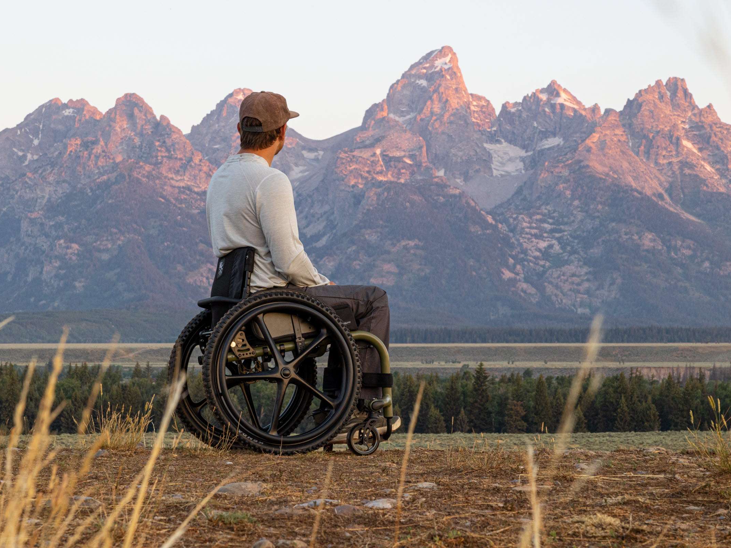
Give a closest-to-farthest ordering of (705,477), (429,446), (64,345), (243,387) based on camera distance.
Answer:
1. (64,345)
2. (705,477)
3. (243,387)
4. (429,446)

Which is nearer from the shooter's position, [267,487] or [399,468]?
[267,487]

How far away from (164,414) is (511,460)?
16.1ft

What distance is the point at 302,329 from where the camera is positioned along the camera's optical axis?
25.7 feet

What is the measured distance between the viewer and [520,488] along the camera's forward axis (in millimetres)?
5867

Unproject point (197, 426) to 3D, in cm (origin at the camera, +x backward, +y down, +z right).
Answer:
(-851, 144, -158)

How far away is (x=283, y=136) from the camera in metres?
8.50

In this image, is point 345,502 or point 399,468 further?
point 399,468

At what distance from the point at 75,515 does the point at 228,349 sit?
112 inches

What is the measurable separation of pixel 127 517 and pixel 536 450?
4949 mm

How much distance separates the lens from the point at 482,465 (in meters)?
6.93

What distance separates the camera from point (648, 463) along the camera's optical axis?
24.5 ft

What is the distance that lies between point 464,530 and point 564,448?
16.7 ft

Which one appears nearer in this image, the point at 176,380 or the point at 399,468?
the point at 399,468

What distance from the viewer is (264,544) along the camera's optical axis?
13.6 ft

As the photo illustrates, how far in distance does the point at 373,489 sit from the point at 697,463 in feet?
9.99

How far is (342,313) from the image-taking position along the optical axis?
8.26m

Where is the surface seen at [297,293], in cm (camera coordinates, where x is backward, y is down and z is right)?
(-765, 16, -58)

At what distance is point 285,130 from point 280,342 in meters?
2.06

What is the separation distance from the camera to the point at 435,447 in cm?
975

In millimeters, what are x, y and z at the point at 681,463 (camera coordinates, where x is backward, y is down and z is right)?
(-7463, 1566, 2615)

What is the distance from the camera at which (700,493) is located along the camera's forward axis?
229 inches

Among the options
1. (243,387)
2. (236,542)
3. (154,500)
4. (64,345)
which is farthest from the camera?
(243,387)
